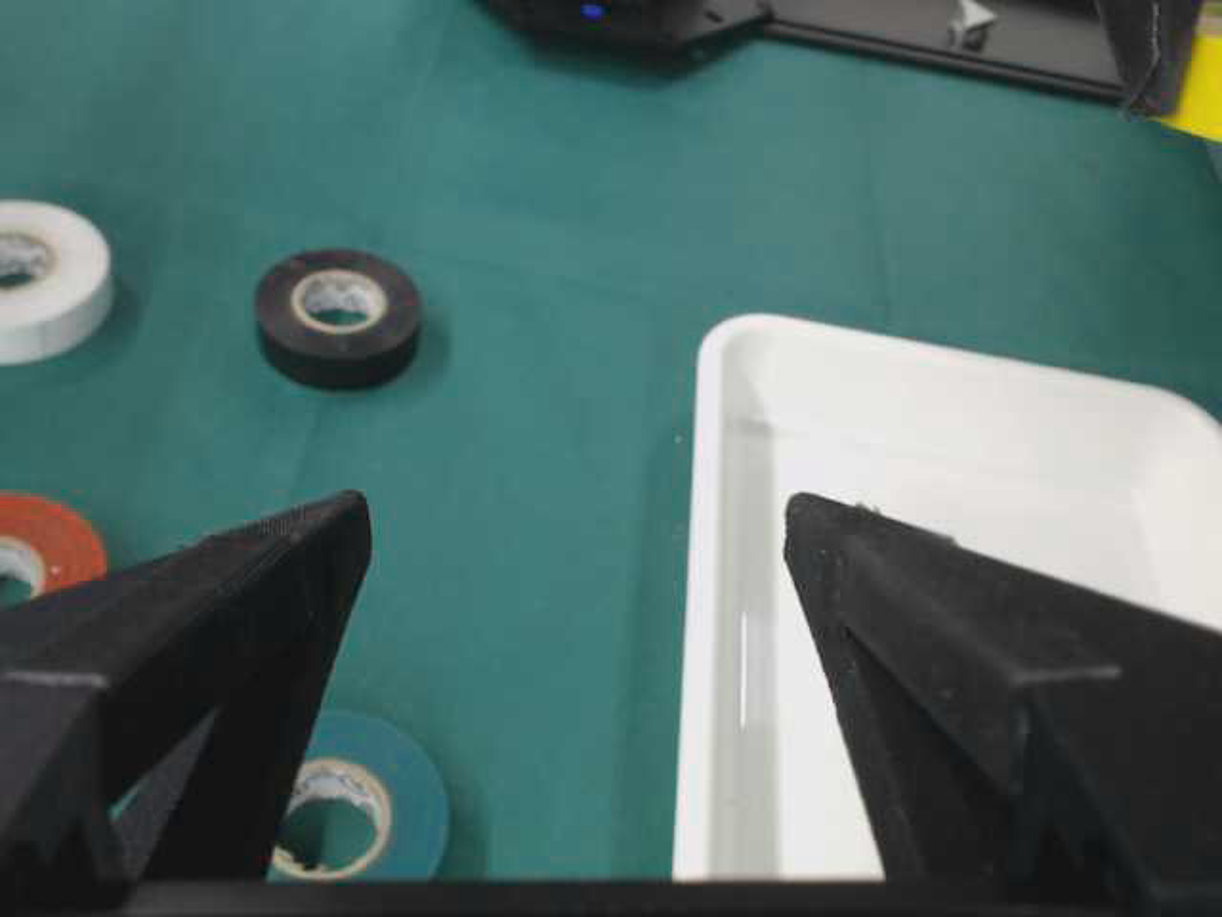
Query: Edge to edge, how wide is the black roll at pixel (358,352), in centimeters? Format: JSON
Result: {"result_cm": 6.2}
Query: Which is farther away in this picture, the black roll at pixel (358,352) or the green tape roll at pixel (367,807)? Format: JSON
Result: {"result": "black roll"}
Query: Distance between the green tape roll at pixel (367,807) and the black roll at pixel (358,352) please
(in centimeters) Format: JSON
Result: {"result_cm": 18.2}
